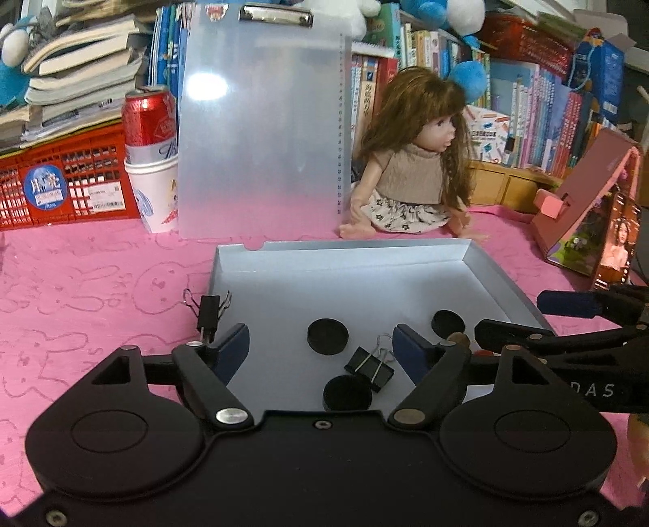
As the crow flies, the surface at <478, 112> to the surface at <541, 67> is 22cm.
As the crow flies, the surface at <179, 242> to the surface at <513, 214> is 57cm.
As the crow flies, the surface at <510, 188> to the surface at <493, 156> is 8cm.
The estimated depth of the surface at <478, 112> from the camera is 42cm.
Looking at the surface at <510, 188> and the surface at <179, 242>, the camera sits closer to the surface at <179, 242>.
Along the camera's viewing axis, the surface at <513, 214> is 50cm out.
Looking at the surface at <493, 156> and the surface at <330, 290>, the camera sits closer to the surface at <330, 290>.
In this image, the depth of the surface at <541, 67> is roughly 40cm.
